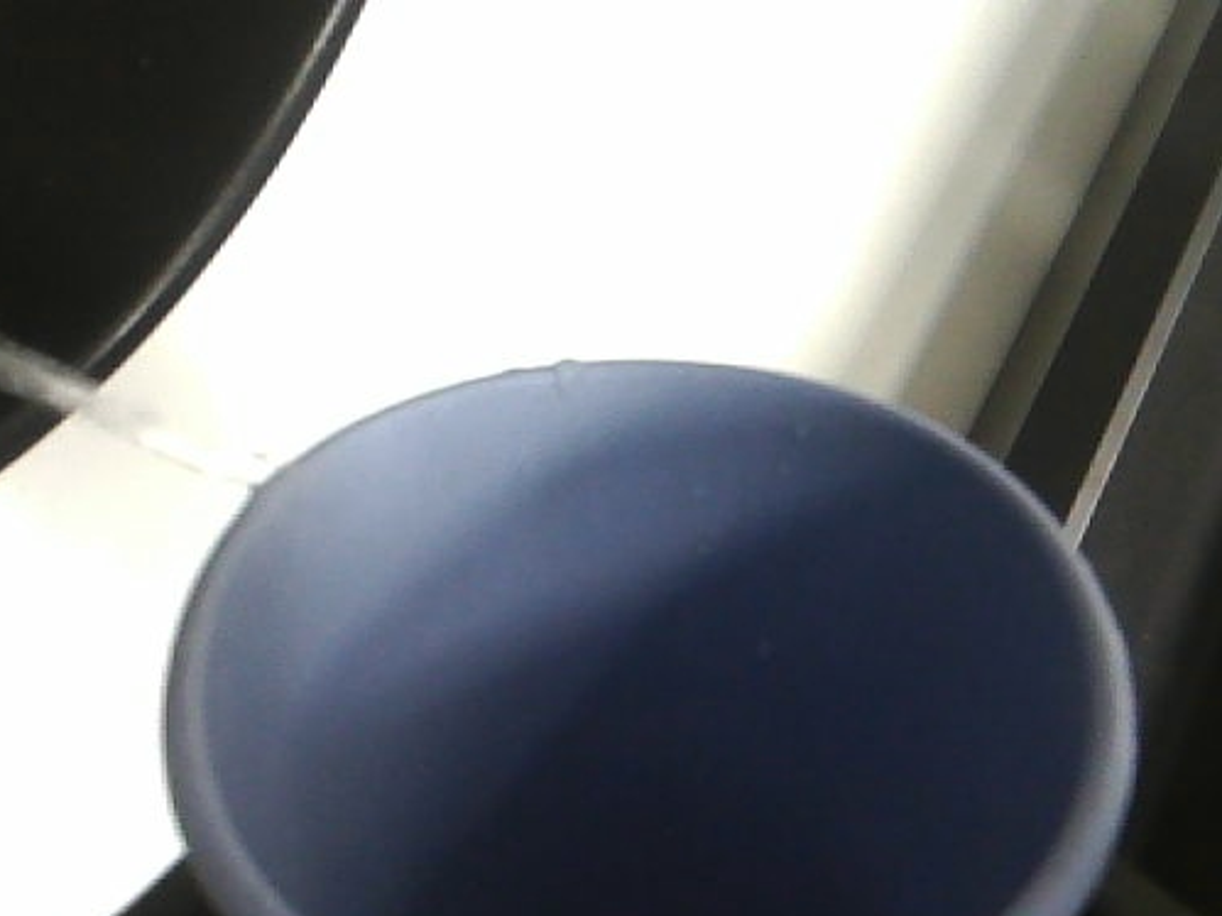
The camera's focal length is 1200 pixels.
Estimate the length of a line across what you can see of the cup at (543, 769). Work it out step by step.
Real size: about 7.5 cm
Edges: (167, 769), (1132, 769)
Size in the image = 1132 - 167 = 965 px
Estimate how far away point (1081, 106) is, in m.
0.43
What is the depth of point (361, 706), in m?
0.13
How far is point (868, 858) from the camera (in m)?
0.14
